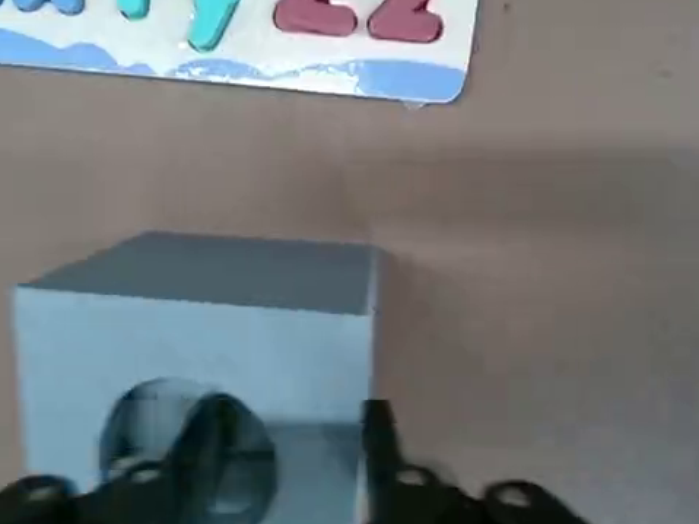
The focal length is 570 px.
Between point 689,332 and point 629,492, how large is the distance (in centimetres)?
6.7

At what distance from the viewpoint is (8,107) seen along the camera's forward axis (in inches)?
8.11

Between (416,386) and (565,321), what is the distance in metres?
0.059

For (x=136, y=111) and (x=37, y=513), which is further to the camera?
(x=136, y=111)

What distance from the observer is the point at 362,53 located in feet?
0.624

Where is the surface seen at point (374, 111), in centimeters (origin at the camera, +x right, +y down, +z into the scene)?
(0.9, -5.3, 19.7)

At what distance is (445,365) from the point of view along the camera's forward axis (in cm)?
21.6

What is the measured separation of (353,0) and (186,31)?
5.9 cm

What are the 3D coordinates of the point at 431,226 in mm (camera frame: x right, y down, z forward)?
(29, -13, 205)

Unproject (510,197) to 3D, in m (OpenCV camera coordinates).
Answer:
(0.056, -0.023, 0.200)

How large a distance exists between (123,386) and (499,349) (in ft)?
0.440

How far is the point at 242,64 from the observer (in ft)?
0.636

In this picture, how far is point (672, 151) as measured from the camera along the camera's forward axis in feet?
0.634

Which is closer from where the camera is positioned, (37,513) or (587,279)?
(37,513)

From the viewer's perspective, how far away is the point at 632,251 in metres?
0.202

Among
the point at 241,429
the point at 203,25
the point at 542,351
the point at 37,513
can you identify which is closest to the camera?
the point at 37,513

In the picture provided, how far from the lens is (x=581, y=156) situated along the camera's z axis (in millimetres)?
196

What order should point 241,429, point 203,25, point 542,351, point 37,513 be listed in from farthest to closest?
point 542,351 > point 203,25 > point 241,429 > point 37,513

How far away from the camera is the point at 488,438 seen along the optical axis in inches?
8.73

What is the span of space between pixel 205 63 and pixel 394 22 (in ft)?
0.220

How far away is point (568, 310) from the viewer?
0.682 ft

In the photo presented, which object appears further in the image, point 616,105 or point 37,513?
point 616,105

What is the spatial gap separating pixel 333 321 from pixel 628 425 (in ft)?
0.475
